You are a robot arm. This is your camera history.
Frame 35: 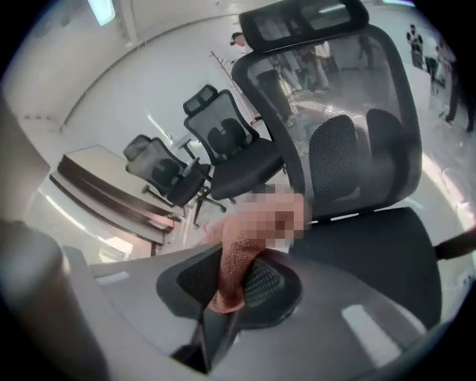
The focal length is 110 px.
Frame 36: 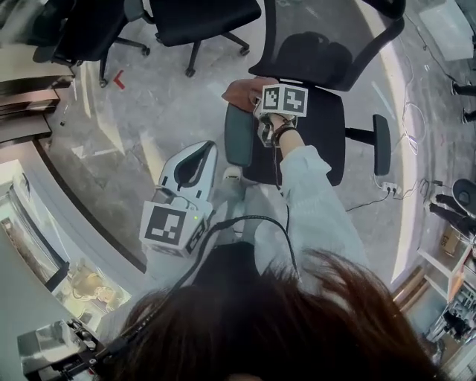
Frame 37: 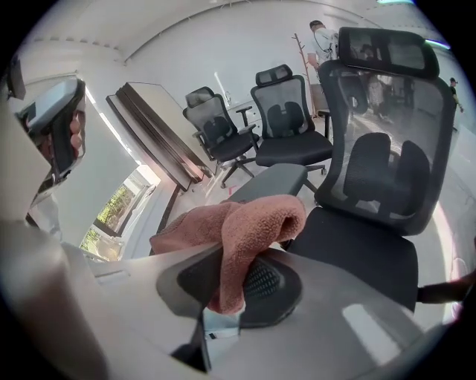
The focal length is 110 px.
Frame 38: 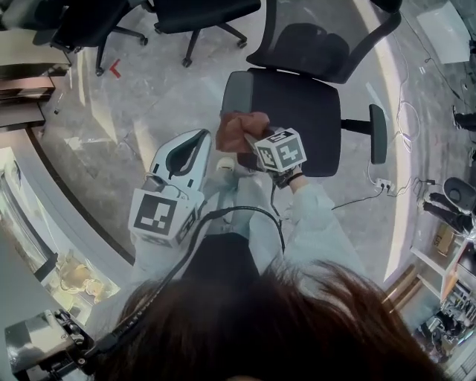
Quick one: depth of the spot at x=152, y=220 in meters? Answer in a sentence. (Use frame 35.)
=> The depth is 1.33 metres.
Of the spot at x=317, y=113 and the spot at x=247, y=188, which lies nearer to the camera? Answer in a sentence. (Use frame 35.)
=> The spot at x=317, y=113 is closer to the camera.
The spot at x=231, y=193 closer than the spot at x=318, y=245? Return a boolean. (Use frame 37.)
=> False
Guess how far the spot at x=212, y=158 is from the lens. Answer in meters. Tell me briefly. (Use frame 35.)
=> Looks like 1.01 metres.
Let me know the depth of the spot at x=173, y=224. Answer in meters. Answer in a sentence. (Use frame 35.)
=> It's roughly 1.57 metres from the lens.
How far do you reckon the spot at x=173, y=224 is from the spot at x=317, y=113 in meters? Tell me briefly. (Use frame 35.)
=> Estimated: 1.94 metres.
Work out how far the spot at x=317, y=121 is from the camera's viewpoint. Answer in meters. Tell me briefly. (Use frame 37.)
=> Approximately 1.86 metres.
